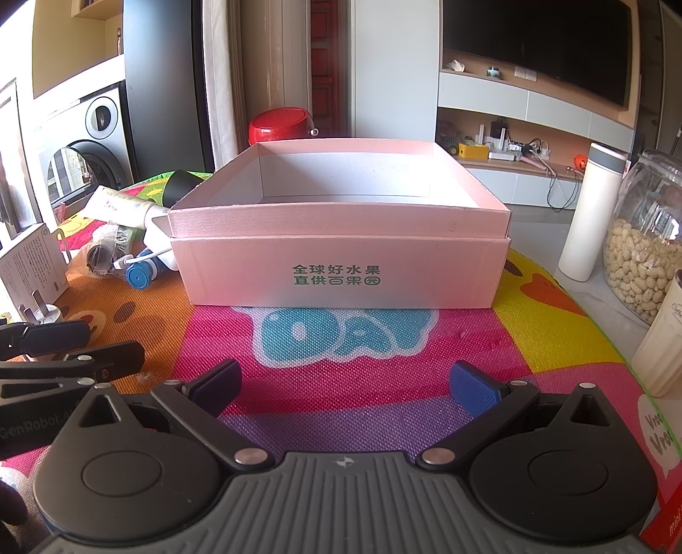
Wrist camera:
In this photo, does the spot at pixel (534, 70) lie less than 3.1 meters from the point the shot was taken from? -> Yes
Give me the depth of the spot at pixel (303, 295). -> Roughly 0.192 meters
depth from camera for the spot at pixel (510, 116) -> Roughly 1.471 meters
The spot at pixel (408, 401) — depth? -> Roughly 0.144 meters
